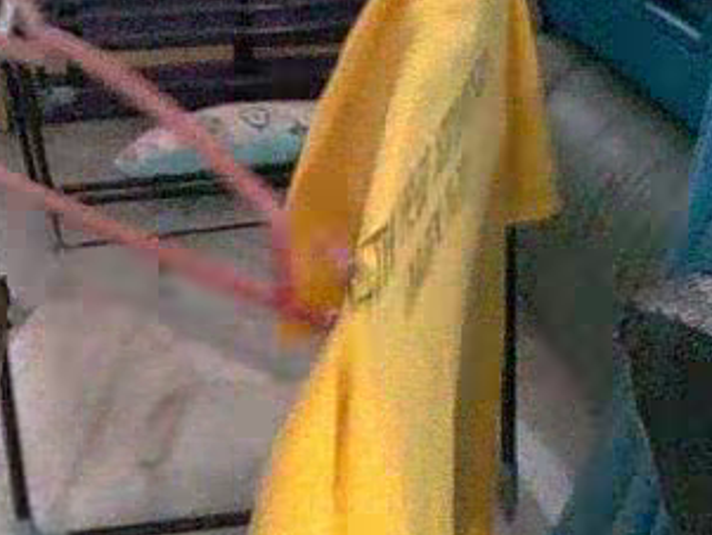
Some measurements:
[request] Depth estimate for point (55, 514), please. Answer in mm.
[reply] Around 1128 millimetres.
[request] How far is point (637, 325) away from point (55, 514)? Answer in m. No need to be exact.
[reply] Around 1.14 metres.
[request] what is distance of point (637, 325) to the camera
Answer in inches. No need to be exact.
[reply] Around 4 inches.
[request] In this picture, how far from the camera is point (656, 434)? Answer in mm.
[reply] Around 101 millimetres.
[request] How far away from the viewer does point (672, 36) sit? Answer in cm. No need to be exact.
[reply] Around 105 centimetres.
